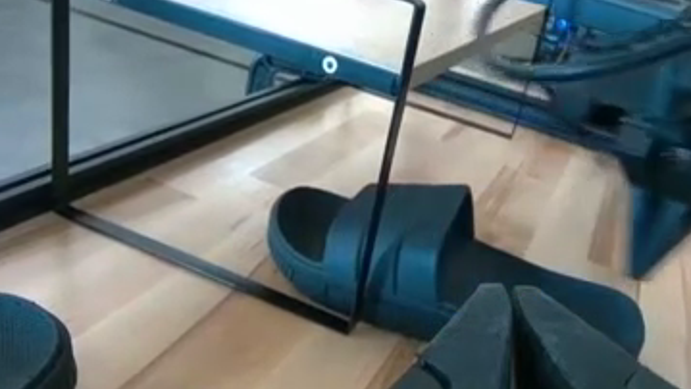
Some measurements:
the spot at pixel <131, 301> camera distance: 35.9 cm
the spot at pixel <270, 355> camera distance: 33.2 cm
the spot at pixel <203, 155> camera distance: 51.7 cm
the spot at pixel <195, 149> camera distance: 52.9 cm
the spot at pixel <339, 268> camera distance: 35.8 cm
